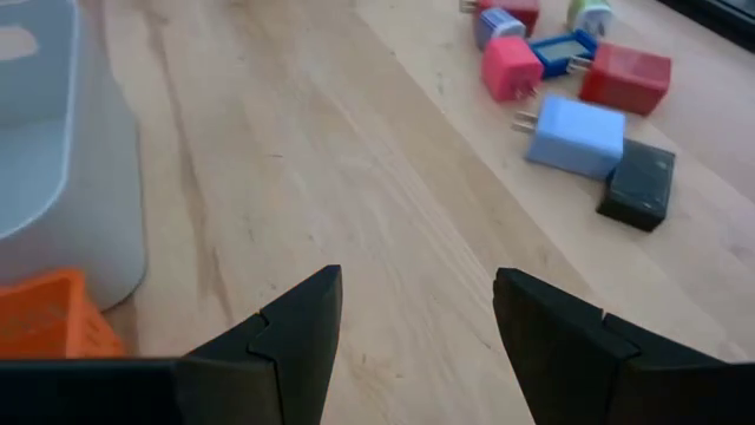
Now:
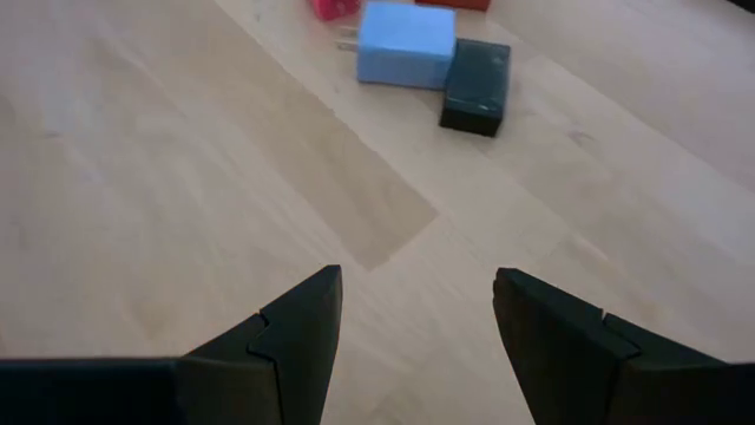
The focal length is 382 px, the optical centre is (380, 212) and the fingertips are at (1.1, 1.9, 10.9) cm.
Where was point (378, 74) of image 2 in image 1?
[547, 157]
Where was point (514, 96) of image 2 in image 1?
[673, 199]
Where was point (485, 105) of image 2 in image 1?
[648, 203]
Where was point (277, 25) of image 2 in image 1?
[457, 99]
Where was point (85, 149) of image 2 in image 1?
[300, 172]
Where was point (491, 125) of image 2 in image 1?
[650, 222]
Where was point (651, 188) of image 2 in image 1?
out of view
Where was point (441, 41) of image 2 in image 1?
[612, 140]
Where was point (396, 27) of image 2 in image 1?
[573, 121]
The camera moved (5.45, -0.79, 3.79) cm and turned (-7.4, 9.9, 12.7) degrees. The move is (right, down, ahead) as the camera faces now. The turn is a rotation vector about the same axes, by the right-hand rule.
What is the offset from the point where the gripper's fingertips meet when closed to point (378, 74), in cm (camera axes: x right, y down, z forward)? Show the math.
In image 1: (547, 157)
Lens distortion: small
Without the rotation = (547, 157) rotated by (7.4, -9.9, -12.7) degrees = (457, 82)
Disparity in x = 457 - 378 = 79 px
Pixels from centre = 457 - 380 = 77 px
Depth = (focal length * move right - pixels from centre * move ahead) / disparity = (382 * 5.45 - 77 * 3.79) / 79 = (2081.9 - 291.83) / 79 = 1790.07 / 79 = 22.7 cm
Right of the camera = (x - centre x) * depth / focal length = (378 - 380) * 22.7 / 382 = -0.1 cm
Down from the camera = (y - centre y) * depth / focal length = (74 - 212) * 22.7 / 382 = -8.2 cm
Offset = (right, down, depth) - fingertips = (-0.1, -8.2, 22.7) - (1.1, 1.9, 10.9) = (-1.2, -10.1, 11.8) cm
Between the fingers? no
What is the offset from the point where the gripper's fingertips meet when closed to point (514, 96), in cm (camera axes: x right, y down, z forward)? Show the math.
In image 1: (673, 199)
Lens distortion: small
Without the rotation = (673, 199) rotated by (7.4, -9.9, -12.7) degrees = (571, 101)
Disparity in x = 571 - 514 = 57 px
Pixels from centre = 571 - 380 = 191 px
Depth = (focal length * move right - pixels from centre * move ahead) / disparity = (382 * 5.45 - 191 * 3.79) / 57 = (2081.9 - 723.89) / 57 = 1358.01 / 57 = 23.8 cm
Right of the camera = (x - centre x) * depth / focal length = (514 - 380) * 23.8 / 382 = 8.3 cm
Down from the camera = (y - centre y) * depth / focal length = (96 - 212) * 23.8 / 382 = -7.2 cm
Offset = (right, down, depth) - fingertips = (8.3, -7.2, 23.8) - (1.1, 1.9, 10.9) = (7.2, -9.1, 12.9) cm
Between the fingers? no
